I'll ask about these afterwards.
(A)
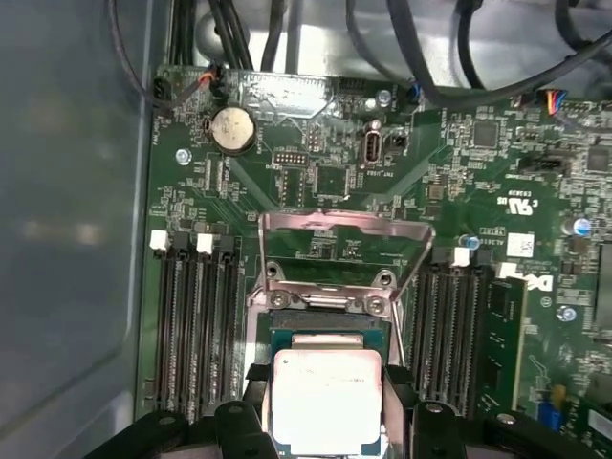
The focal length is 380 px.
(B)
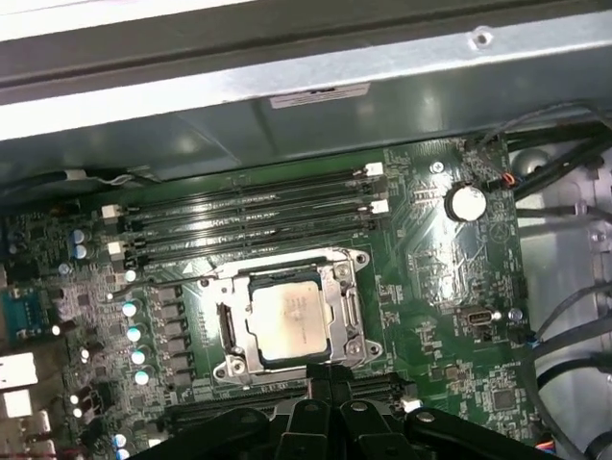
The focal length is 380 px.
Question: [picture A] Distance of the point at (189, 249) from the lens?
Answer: 0.173m

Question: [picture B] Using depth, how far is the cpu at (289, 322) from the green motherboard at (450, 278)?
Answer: 0.102m

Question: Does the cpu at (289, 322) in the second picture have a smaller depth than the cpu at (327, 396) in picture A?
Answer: no

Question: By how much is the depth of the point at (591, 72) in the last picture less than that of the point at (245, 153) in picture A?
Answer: 0.044m

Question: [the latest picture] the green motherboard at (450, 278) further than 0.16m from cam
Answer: yes

